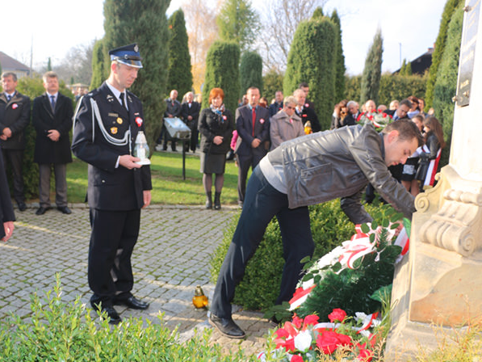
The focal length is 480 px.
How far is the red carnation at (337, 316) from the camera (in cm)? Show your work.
Endpoints: (328, 315), (346, 315)
Actual size ≈ 10.7 cm
Size in the image = 346 − 328 = 18 px
Distance from the camera = focal length × actual size ÷ size in the image = 480 × 10.7 ÷ 18 = 285.3 cm
